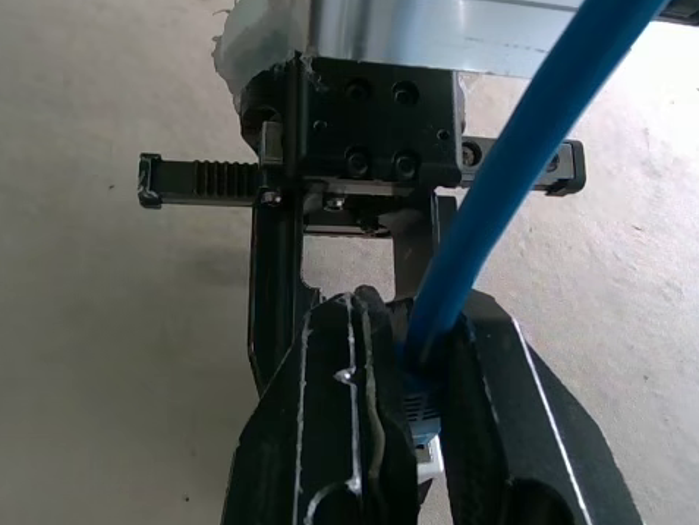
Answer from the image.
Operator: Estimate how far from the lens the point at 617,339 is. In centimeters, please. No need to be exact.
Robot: Approximately 20 centimeters
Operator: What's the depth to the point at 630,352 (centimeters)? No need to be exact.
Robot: Approximately 19 centimeters
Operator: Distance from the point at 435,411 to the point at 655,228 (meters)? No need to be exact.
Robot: Approximately 0.19 meters
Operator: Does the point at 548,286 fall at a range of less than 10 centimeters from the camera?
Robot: No
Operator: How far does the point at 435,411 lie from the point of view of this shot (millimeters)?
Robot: Approximately 82 millimeters
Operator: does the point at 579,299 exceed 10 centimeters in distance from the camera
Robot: Yes
